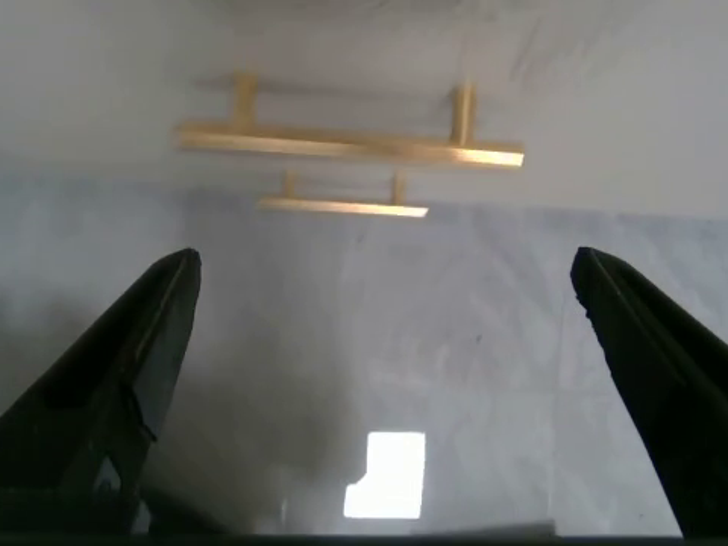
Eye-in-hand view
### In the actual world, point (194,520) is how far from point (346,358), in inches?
roughly 11.3 inches

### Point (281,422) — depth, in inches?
24.4 inches from the camera.

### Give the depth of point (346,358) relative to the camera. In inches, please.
Around 24.1 inches.

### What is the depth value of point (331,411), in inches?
Roughly 24.4 inches from the viewpoint.

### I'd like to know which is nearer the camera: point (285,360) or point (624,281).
That would be point (624,281).

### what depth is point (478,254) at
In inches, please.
Depth: 23.9 inches.

